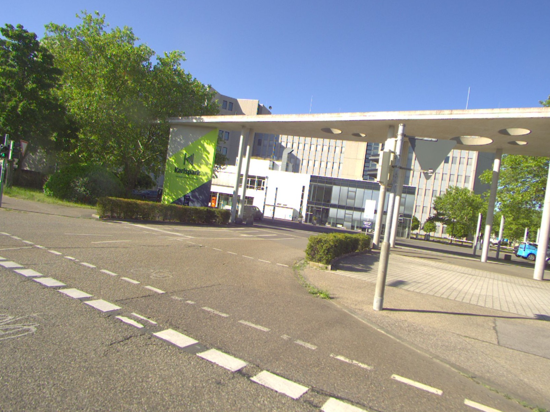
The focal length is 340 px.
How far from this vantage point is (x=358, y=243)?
55.1 feet

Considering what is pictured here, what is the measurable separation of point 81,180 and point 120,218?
673 centimetres

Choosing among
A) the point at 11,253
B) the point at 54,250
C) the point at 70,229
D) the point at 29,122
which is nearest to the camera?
the point at 11,253

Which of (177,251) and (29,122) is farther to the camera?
(29,122)

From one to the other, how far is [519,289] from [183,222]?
18.1 meters

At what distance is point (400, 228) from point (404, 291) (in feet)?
156

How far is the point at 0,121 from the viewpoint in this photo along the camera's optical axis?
21.5 meters

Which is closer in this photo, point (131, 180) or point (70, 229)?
point (70, 229)

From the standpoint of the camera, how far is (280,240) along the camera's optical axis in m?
20.2

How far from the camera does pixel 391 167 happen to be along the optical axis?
20.8ft

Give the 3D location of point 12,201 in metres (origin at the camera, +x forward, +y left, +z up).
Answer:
(19.54, 14.65, 0.24)

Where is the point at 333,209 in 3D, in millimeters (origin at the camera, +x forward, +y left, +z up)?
(55825, -9774, -626)

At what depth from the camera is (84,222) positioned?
15557 millimetres

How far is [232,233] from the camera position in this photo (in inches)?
792

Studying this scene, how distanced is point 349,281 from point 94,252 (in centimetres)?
637

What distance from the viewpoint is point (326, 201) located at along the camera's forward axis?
64.3 m

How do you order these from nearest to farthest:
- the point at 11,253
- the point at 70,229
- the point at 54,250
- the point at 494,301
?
1. the point at 11,253
2. the point at 54,250
3. the point at 494,301
4. the point at 70,229

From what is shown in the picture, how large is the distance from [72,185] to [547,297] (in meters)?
26.5

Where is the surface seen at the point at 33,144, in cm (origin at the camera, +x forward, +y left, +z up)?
(2324, 1601, 395)

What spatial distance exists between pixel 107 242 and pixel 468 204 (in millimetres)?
60543

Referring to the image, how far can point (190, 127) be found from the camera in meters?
31.4

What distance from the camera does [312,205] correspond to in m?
56.9

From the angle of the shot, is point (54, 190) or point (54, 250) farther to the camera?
point (54, 190)
